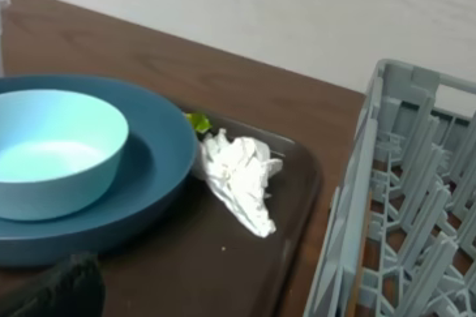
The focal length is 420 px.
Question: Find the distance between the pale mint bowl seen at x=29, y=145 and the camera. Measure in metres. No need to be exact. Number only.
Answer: 0.34

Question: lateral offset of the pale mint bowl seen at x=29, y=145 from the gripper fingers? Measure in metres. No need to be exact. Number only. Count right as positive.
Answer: -0.22

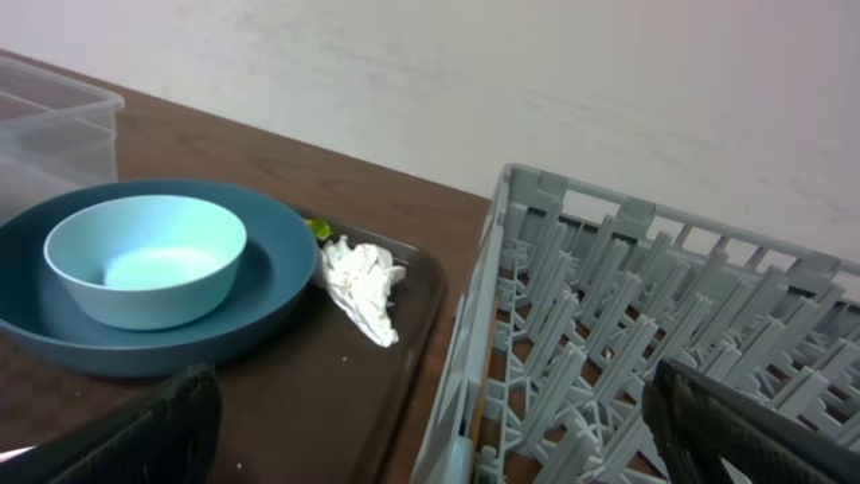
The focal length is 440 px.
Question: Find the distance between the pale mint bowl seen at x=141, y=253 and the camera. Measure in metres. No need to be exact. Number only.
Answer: 0.34

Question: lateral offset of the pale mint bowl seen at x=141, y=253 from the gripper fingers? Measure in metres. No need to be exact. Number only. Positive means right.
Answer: -0.23

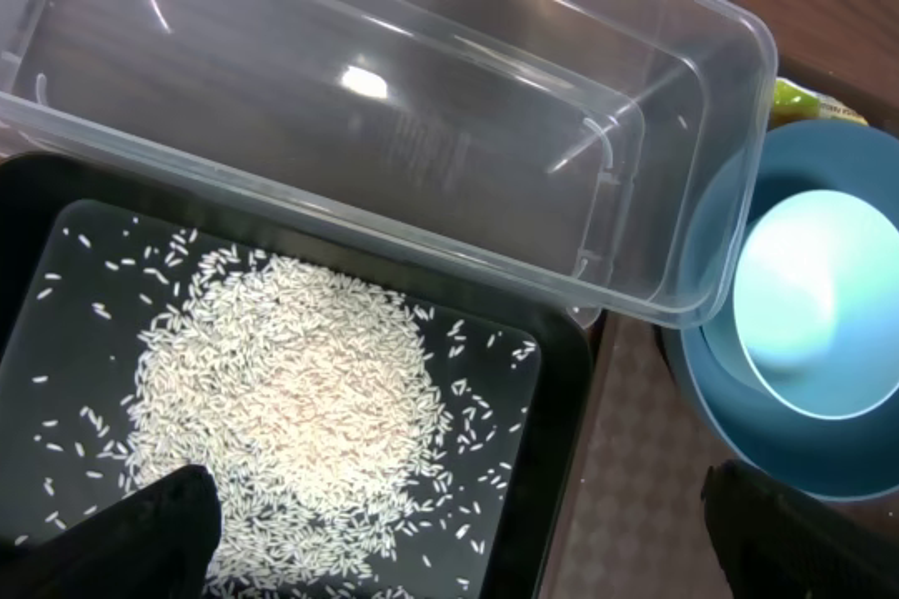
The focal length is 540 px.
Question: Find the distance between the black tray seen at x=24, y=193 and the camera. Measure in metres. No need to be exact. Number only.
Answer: 0.23

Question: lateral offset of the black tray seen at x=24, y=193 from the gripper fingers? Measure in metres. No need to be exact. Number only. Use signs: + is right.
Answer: -0.19

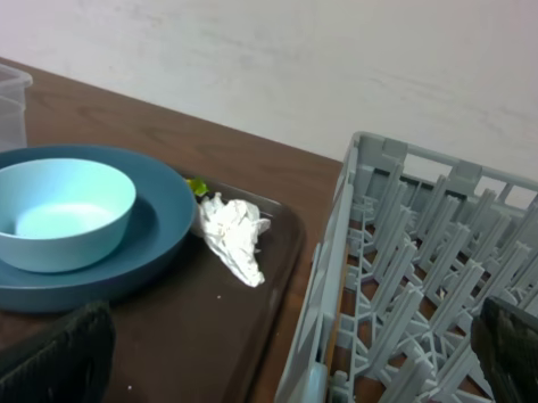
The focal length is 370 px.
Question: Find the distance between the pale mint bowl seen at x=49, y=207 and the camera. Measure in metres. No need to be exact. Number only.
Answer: 0.34

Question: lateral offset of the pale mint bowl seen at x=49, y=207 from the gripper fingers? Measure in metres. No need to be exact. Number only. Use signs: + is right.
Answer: -0.22

